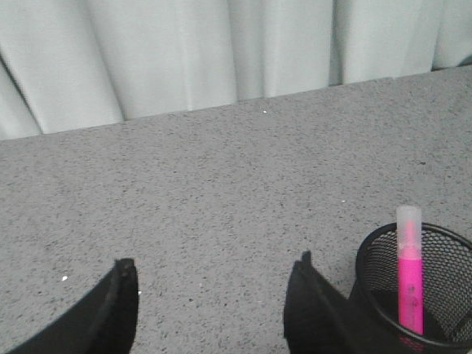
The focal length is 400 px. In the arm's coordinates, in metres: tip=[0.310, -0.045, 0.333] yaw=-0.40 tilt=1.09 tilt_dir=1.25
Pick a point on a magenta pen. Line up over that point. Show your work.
Magenta pen: at (408, 214)
Spot straight below the gripper: below the picture
Gap right in the picture ≈ 0.115 m
Gap up in the picture ≈ 0.106 m
Picture right, in the arm's axes = (cos(yaw), sin(yaw)) = (cos(-0.40), sin(-0.40)) = (0.921, -0.389)
Picture up, in the arm's axes = (-sin(yaw), cos(yaw)) = (0.389, 0.921)
Move = gap right · picture right + gap up · picture up = 0.115 · (0.921, -0.389) + 0.106 · (0.389, 0.921) = (0.147, 0.053) m
New position = tip + move = (0.310, -0.045) + (0.147, 0.053) = (0.457, 0.008) m
Distance to move = √(0.147² + 0.053²) = 0.156 m
Already lined up (within 0.02 m)? 0.156 ≥ 0.02, so no
